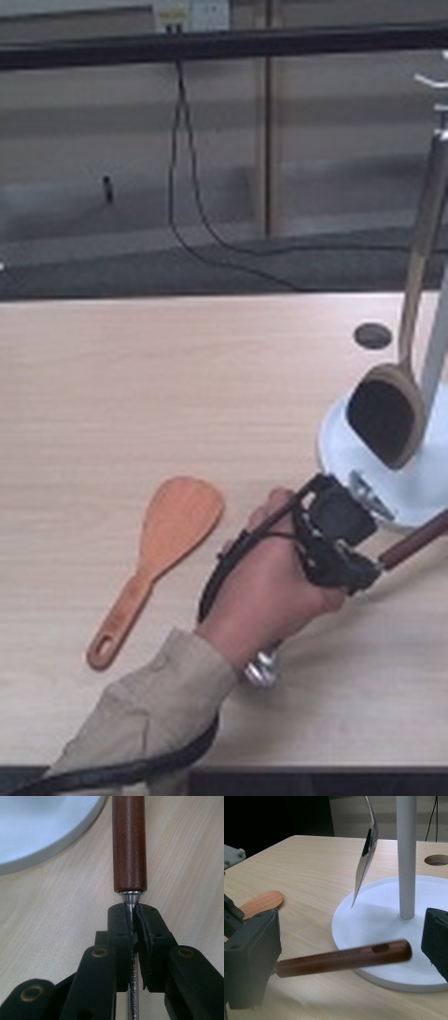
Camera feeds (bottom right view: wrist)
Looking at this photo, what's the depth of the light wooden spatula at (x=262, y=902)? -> 15.2in.
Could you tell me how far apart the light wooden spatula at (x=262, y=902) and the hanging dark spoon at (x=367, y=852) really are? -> About 10.1in.
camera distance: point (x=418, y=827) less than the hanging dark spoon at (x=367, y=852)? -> no
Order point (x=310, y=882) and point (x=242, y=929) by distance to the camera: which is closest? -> Pretty sure it's point (x=242, y=929).
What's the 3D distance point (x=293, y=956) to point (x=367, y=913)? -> Best guess: 4.6in.
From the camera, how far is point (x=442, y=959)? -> I'd estimate 3.4in.
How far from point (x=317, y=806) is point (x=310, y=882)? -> roughly 46.0in
